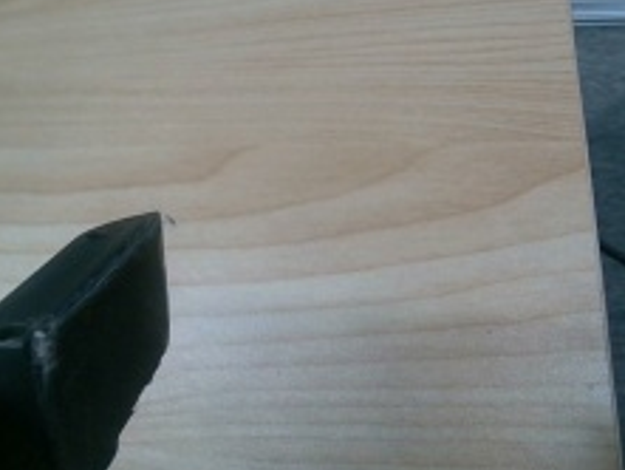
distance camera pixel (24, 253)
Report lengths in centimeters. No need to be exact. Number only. 17
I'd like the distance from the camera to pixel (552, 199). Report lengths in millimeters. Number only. 146
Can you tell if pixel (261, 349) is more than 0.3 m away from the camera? No
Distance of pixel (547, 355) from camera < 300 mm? Yes
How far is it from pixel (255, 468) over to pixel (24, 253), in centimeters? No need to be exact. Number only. 9
